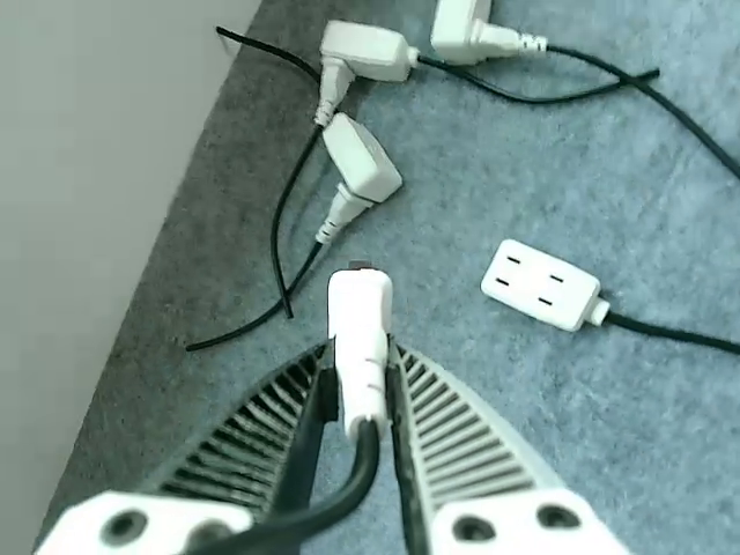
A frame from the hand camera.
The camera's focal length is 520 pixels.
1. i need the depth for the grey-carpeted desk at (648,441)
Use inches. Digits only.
9.3
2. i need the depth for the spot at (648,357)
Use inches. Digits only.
9.4
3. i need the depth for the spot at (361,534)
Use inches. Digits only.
11.6
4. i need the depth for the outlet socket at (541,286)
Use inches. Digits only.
9.7
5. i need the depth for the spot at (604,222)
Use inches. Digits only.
10.0
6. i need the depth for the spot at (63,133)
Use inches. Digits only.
12.0
